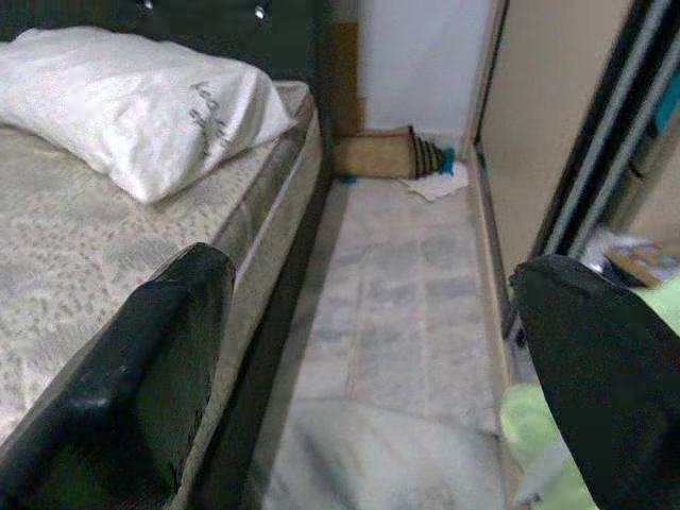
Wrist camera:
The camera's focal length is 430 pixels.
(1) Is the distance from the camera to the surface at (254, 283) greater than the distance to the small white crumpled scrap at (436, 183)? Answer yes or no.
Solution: no
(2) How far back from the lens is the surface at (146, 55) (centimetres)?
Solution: Approximately 76.6 centimetres.
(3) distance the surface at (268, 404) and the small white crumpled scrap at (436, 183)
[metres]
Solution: Looks like 0.880 metres.
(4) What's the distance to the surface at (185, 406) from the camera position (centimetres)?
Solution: Close to 7.3 centimetres.
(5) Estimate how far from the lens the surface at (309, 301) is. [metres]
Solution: 1.060 metres.
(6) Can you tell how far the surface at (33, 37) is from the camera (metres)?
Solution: Maybe 0.886 metres.
